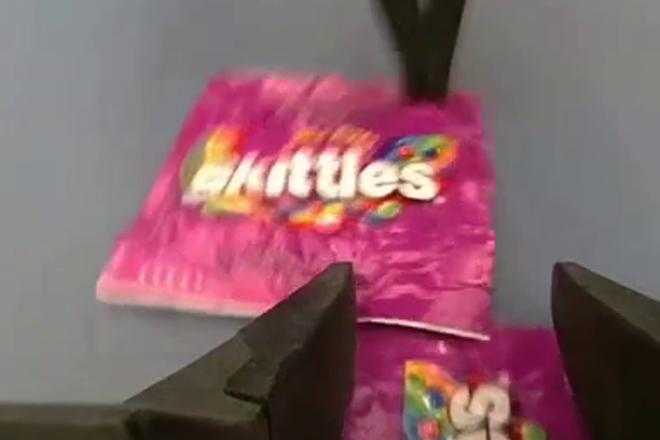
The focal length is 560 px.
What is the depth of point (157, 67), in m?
0.160
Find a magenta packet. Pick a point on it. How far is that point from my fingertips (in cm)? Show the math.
Where the fingertips would meet: pixel (454, 298), depth ~ 11.0 cm
Magenta packet: pixel (320, 172), depth ~ 13.1 cm
Forward = object depth - fingertip depth = 13.1 - 11.0 = 2.1 cm
Right of the fingertips ~ -2.9 cm
Down from the fingertips ~ -2.6 cm
Straight-line distance = sqrt(forward**2 + right**2 + down**2) = sqrt(2.1**2 + (-2.9)**2 + (-2.6)**2) = 4.4 cm
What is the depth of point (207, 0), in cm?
17.9
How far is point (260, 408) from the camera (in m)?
0.057
